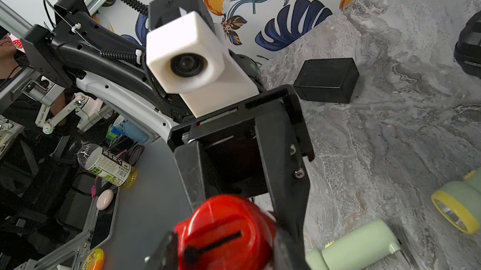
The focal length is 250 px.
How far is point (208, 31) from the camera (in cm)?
13.4
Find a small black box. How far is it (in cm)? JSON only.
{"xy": [327, 78], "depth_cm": 48.2}
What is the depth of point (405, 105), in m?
0.41
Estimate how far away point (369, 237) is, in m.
0.31
